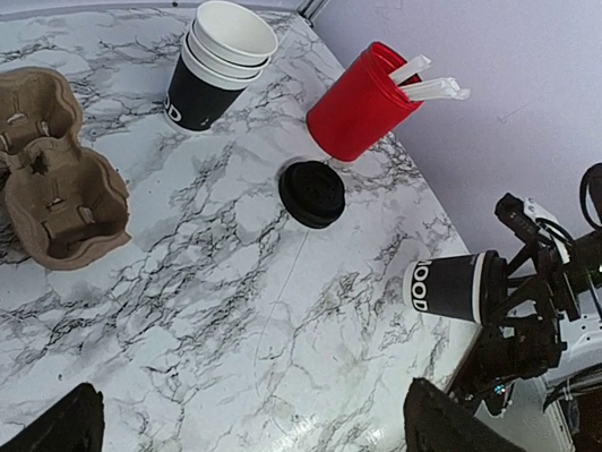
In a horizontally flipped copy of this photo, is the brown pulp cup carrier @ (65, 194) to the left or right of the black lid @ (311, 188)? Format: JSON
Answer:
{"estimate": "right"}
If I put my fingers on the left side of the brown pulp cup carrier @ (65, 194), from the camera's view, are they between the brown pulp cup carrier @ (65, 194) and the black lid @ (311, 188)? Format: JSON
Answer:
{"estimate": "no"}
